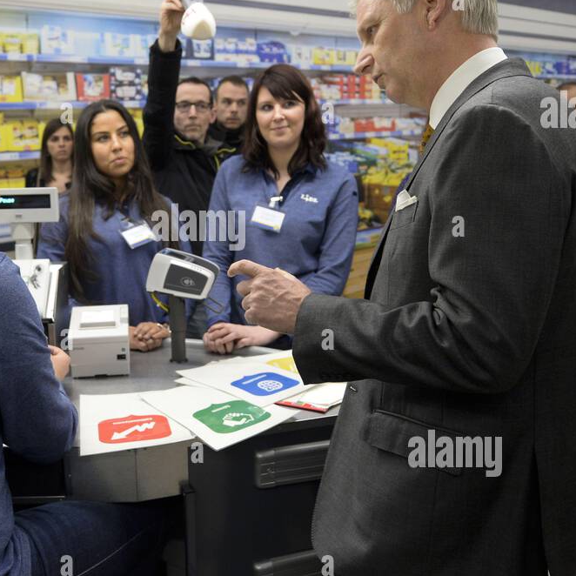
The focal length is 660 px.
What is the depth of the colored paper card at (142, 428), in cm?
168.3
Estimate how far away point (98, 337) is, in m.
2.000
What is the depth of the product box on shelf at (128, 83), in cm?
460.9
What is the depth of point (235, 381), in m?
1.977
